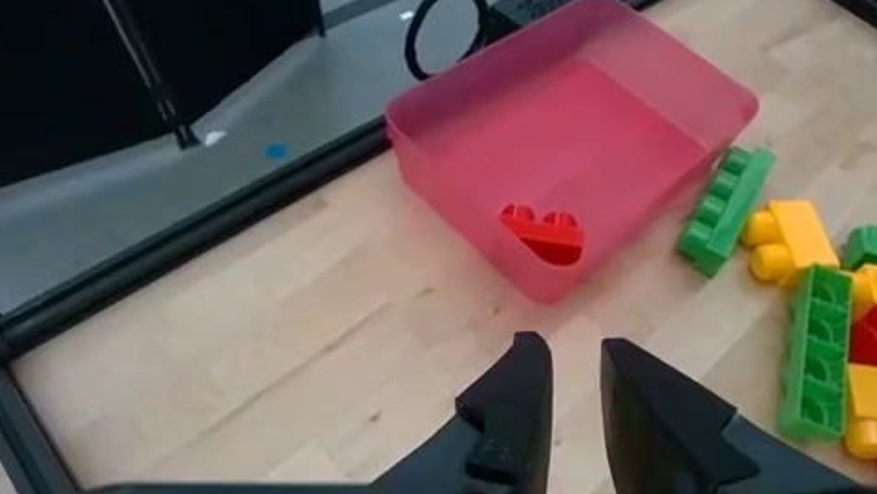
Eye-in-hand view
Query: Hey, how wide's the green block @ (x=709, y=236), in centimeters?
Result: About 3.8 cm.
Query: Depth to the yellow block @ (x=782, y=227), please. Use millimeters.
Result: About 457 mm.
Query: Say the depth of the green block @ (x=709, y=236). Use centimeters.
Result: About 44.5 cm.
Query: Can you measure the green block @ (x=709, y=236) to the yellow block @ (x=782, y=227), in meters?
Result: About 0.063 m.
